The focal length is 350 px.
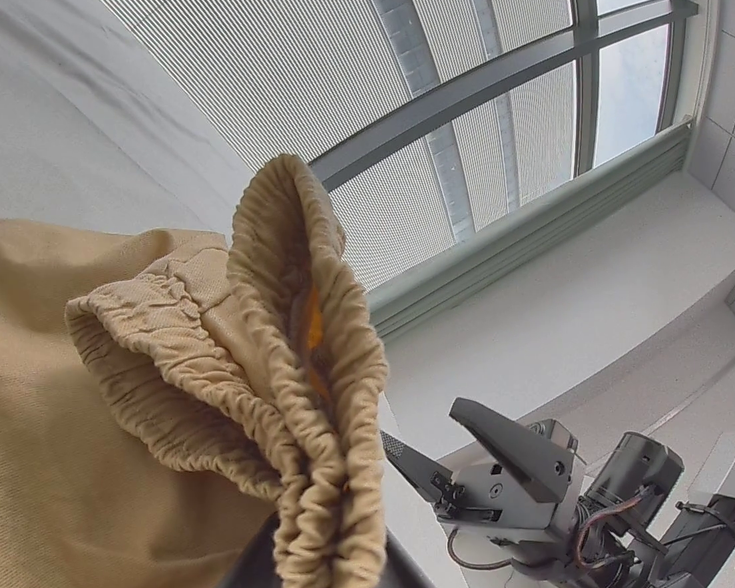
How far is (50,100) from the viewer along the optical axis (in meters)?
0.25

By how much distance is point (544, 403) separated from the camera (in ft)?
5.63

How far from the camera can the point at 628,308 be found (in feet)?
5.82

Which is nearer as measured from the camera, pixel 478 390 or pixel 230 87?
pixel 230 87

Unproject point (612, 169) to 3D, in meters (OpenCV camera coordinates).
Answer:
(1.443, -0.746, 1.787)

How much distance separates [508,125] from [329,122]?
2.757ft

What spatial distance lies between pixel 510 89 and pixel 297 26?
2.889 feet

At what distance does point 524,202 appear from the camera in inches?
75.67

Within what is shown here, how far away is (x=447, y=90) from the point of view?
51.93 inches

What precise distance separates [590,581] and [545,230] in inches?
79.63

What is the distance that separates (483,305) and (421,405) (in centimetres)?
68.4

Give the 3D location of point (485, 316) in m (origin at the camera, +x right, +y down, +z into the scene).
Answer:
(0.692, 0.124, 2.004)

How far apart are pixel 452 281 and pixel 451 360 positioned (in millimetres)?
450

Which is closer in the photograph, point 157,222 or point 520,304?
point 157,222

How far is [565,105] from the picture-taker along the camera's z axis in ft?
5.14

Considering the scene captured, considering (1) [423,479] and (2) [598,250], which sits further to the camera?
(2) [598,250]

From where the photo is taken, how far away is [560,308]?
1897 mm

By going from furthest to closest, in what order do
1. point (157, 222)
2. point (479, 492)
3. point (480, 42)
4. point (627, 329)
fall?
point (627, 329), point (480, 42), point (157, 222), point (479, 492)

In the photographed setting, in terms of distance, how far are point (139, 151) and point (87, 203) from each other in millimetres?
190

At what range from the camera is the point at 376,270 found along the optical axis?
1.81m

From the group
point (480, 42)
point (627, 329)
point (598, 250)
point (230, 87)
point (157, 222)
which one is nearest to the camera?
point (157, 222)

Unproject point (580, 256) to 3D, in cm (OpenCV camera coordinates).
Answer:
(132.2, -25.4, 200.0)

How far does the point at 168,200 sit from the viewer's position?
403 mm
